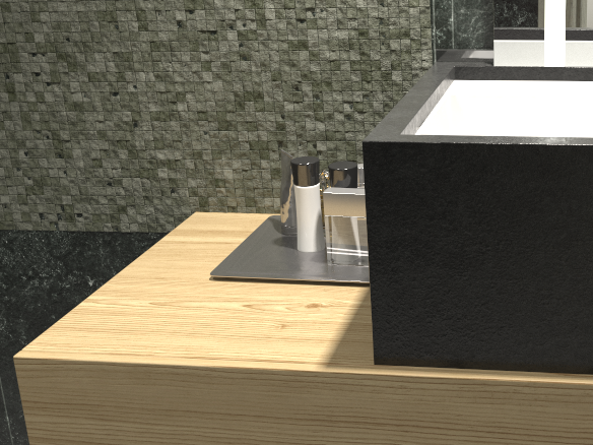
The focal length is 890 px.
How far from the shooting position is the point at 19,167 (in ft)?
6.73

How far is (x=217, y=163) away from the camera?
6.26 feet

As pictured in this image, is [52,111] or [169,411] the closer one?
[169,411]

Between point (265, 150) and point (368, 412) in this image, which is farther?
point (265, 150)

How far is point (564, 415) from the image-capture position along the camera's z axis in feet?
3.83

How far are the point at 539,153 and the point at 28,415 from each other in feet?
2.79

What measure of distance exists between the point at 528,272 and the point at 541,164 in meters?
0.15

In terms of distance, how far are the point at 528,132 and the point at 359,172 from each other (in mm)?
321

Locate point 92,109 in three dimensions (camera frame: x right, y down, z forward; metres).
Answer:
(-0.41, -0.24, 1.95)

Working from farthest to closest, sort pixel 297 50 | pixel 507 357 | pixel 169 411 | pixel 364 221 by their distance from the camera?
1. pixel 364 221
2. pixel 297 50
3. pixel 169 411
4. pixel 507 357

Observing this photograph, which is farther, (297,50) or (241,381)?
(297,50)

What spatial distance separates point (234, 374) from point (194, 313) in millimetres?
205

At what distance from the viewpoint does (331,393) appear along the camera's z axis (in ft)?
4.14

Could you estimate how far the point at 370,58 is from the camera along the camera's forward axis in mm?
1736

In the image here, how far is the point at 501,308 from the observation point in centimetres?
117

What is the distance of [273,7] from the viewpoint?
1.76 meters

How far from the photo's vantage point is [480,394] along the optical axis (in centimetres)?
119

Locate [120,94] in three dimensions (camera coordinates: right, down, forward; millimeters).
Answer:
(-353, -263, 1923)

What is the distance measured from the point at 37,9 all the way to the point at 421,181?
1090 mm

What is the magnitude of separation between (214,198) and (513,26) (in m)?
0.73

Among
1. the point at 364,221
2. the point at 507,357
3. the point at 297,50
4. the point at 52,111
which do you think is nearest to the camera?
the point at 507,357

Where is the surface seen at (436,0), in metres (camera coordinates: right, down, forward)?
(0.26, -0.42, 1.66)

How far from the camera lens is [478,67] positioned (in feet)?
5.35
